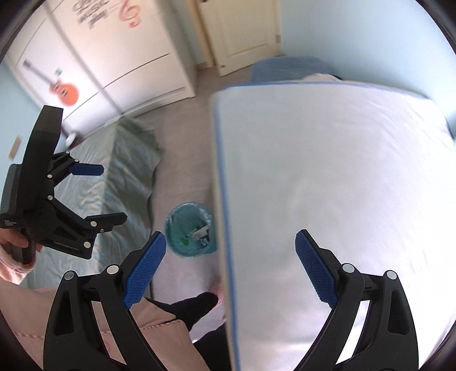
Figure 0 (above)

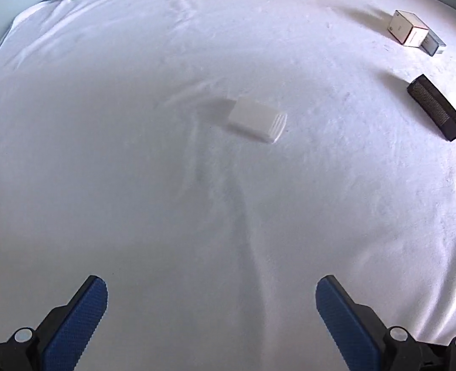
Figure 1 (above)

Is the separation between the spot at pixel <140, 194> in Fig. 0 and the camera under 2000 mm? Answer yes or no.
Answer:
Yes.
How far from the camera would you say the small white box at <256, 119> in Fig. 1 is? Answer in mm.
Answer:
Approx. 216 mm.
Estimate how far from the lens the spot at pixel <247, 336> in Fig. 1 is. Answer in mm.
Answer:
Approx. 152 mm.
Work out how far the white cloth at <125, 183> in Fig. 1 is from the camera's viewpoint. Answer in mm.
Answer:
Approx. 194 mm.
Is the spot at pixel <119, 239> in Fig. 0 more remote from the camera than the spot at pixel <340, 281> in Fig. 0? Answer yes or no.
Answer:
Yes.
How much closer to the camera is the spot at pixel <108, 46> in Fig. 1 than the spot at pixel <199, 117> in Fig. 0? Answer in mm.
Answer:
1051 mm.
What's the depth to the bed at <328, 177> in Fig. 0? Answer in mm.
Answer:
Approx. 197 mm.
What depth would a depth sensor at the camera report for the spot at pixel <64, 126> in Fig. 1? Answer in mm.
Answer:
Approx. 219 mm.
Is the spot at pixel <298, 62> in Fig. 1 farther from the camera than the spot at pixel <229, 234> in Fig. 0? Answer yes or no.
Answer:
Yes.
